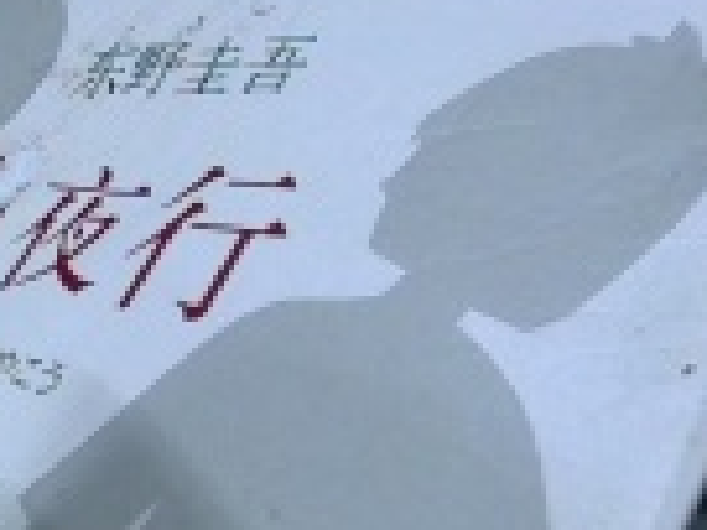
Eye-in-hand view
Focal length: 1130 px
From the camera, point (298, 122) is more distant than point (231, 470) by 31mm.
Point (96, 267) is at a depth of 121mm.
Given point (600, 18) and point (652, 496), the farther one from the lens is point (600, 18).
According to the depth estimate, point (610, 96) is 103mm from the camera.
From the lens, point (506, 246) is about 95mm away.
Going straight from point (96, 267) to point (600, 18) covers 56mm.
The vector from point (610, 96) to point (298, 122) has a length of 33mm.
